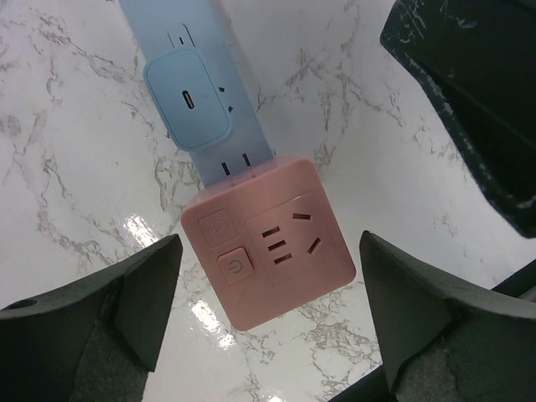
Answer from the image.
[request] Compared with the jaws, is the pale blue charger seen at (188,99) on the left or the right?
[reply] left
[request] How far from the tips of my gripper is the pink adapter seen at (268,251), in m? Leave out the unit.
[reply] 0.014
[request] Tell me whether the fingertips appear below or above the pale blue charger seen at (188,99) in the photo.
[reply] below
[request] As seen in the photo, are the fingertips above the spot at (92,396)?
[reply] yes
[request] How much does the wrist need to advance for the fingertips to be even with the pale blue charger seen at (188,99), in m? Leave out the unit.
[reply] 0.042
